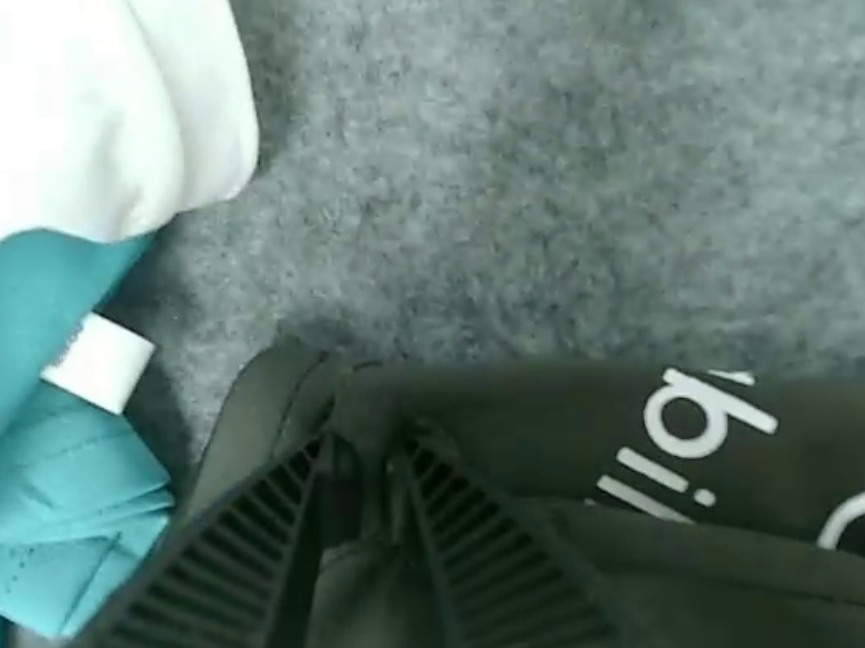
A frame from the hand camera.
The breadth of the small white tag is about 0.5 inches.
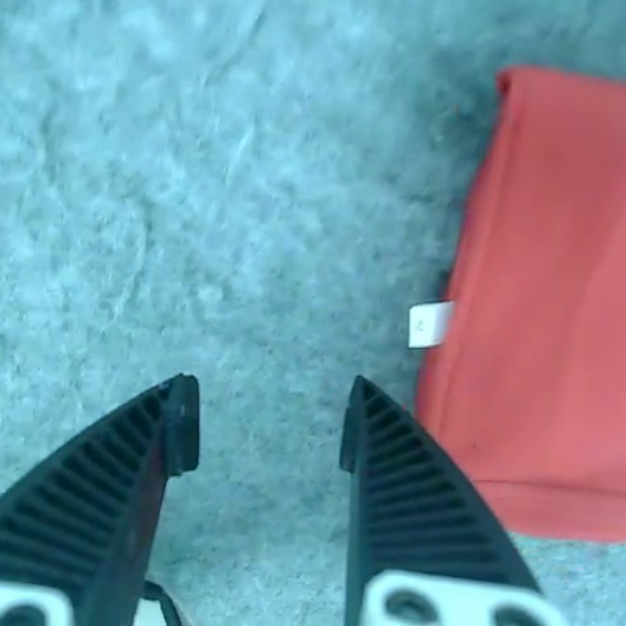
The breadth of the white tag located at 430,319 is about 0.5 inches.
